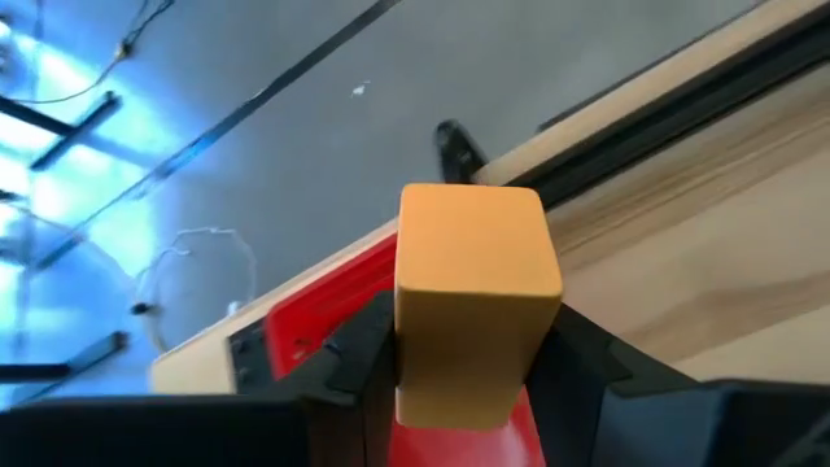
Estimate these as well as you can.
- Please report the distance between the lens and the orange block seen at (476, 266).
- The scene depth at the orange block seen at (476, 266) is 78mm.
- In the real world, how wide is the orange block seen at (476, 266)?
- The true width of the orange block seen at (476, 266) is 29mm.
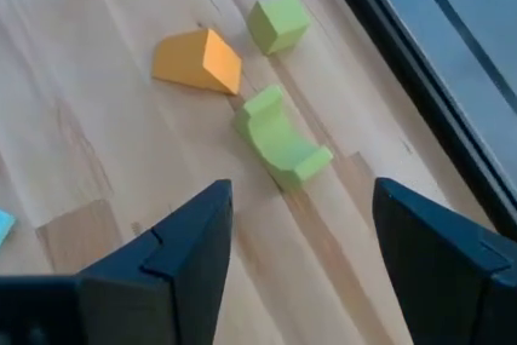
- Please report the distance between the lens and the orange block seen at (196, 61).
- The scene depth at the orange block seen at (196, 61) is 245mm.
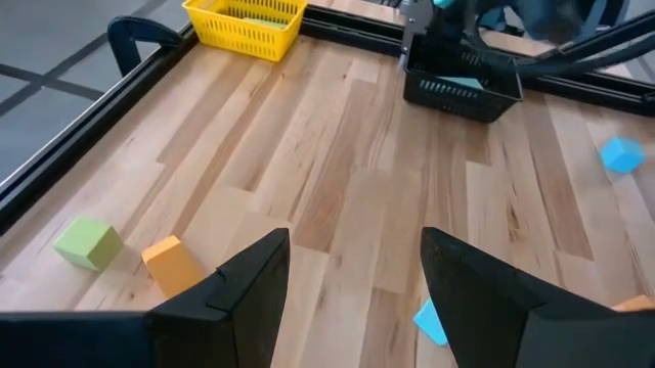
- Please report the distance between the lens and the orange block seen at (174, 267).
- The scene depth at the orange block seen at (174, 267) is 263mm.
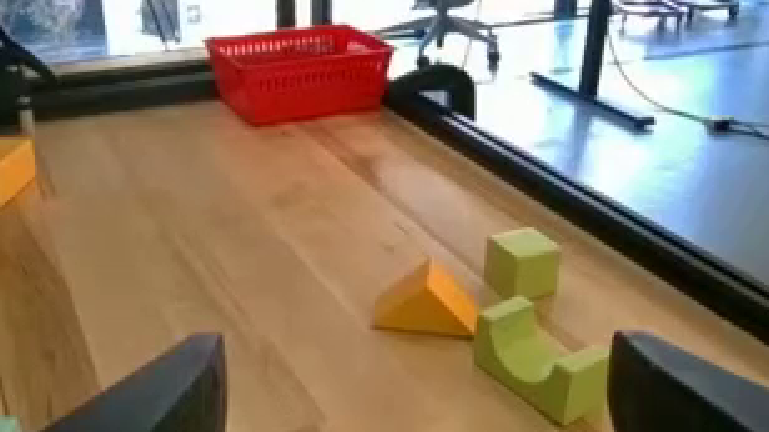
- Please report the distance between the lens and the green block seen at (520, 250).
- The scene depth at the green block seen at (520, 250) is 448mm.
